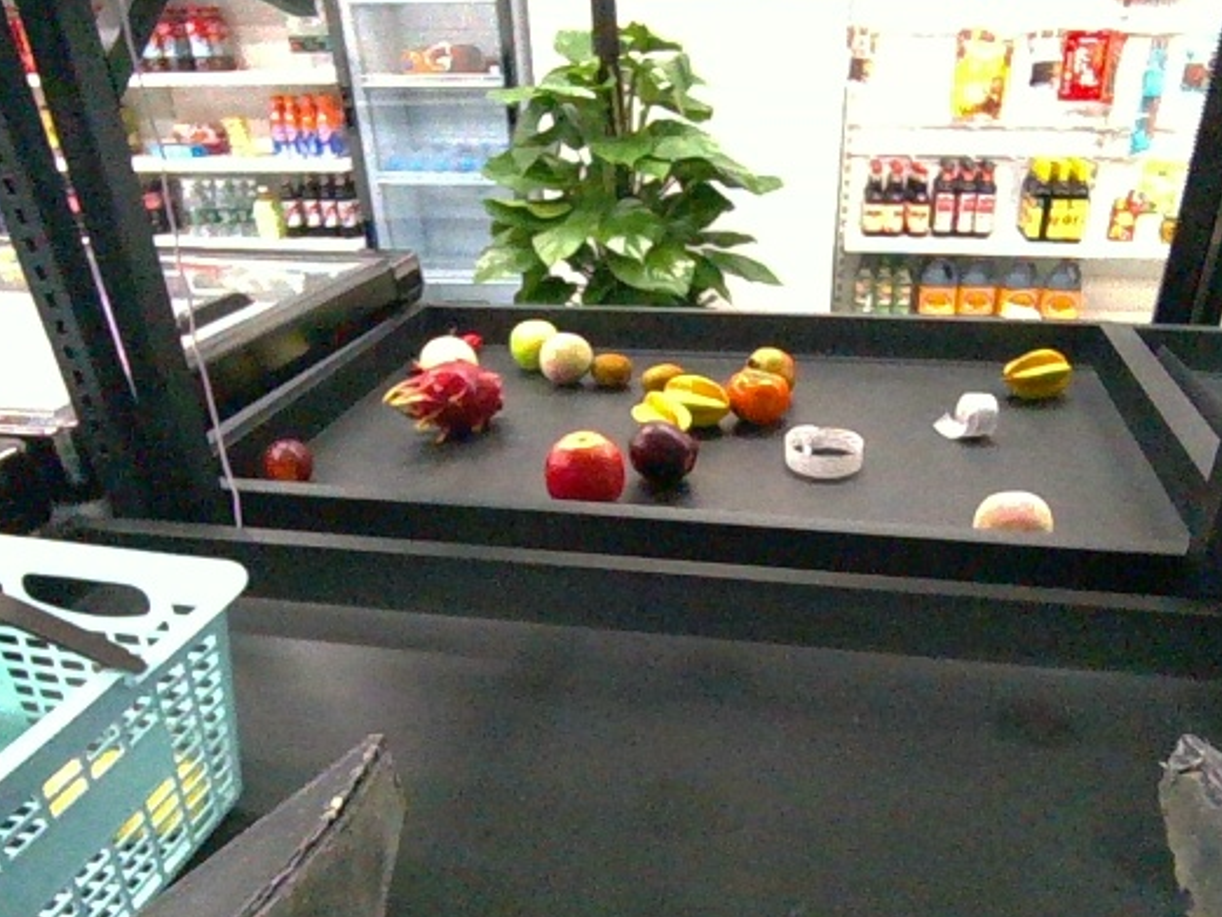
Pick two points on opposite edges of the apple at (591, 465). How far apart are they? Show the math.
True size ≈ 9.2 cm
Edges: (545, 465), (625, 465)
Size in the image = 625 - 545 = 80 px
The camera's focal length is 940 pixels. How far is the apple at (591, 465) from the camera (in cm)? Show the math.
Depth = focal length * true size / size in the image = 940 * 9.2 / 80 = 108.1 cm
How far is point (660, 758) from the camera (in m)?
0.734
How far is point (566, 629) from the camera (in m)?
0.881
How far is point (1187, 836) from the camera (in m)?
0.094
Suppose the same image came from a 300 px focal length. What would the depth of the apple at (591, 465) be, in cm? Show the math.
Depth = focal length * true size / size in the image = 300 * 9.2 / 80 = 34.5 cm
